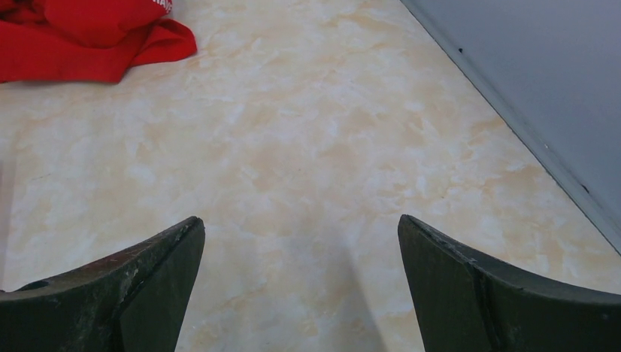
Question: Please identify which of point (x=331, y=255) and point (x=108, y=166) is nearest the camera.
Answer: point (x=331, y=255)

Question: Checking: how far is point (x=209, y=200) from my camera right now? Measure in centimetres. A rough figure will do. Write numbers in words.
Answer: twenty-three centimetres

Question: Work out how far point (x=226, y=275) is from the camera's viewpoint. Measure in centimetres. A rough figure will do. Write numbers in words.
Answer: twenty centimetres

Question: Which is closest to the camera between point (x=271, y=16) and point (x=131, y=56)?
Answer: point (x=131, y=56)

Question: From this vantage point, how far off is point (x=189, y=327)? Measure in centimetres. A rough figure will do. Write numbers in words.
Answer: nineteen centimetres

